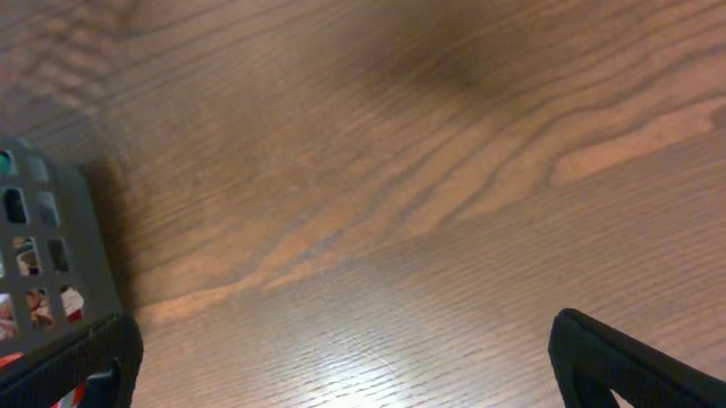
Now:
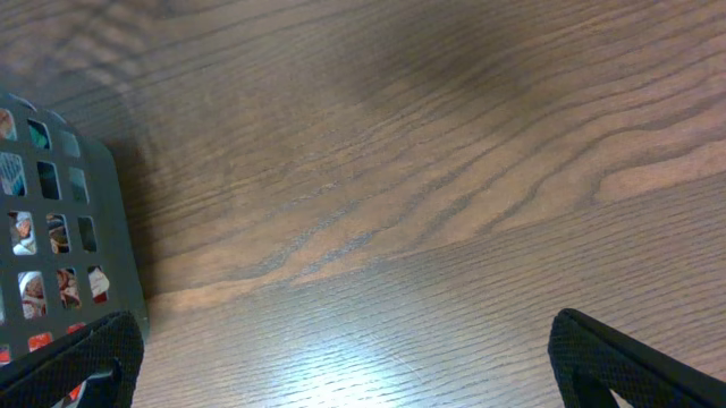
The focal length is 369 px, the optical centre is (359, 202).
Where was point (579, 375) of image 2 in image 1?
on the gripper
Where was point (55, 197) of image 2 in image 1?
[21, 221]
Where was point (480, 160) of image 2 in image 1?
[437, 153]
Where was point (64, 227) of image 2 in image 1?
[33, 249]
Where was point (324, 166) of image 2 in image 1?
[288, 170]
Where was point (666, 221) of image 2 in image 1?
[620, 198]
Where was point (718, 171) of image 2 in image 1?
[666, 145]
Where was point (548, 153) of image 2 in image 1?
[502, 141]
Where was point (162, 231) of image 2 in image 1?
[138, 247]
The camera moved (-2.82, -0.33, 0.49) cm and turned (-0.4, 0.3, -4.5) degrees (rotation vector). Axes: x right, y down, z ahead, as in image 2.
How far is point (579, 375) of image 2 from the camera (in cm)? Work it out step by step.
Match in image 1: it moves with the camera, so can't triangulate
Depth by eye ≈ 8.2 cm
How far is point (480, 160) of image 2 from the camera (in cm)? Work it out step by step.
Match in image 1: (437, 153)
Lens distortion: small
With the camera's turn undone = (437, 153) rotated by (0.4, -0.3, 4.5) degrees = (439, 157)
Shift in x = 439 - 480 = -41 px
Pixels from centre = 439 - 359 = 80 px
Depth = (focal length × move right - pixels from centre × move ahead) / shift = (369 × (-2.82) - 80 × 0.49) / (-41) = (-1040.58 - 39.2) / (-41) = -1079.78 / (-41) = 26.3 cm
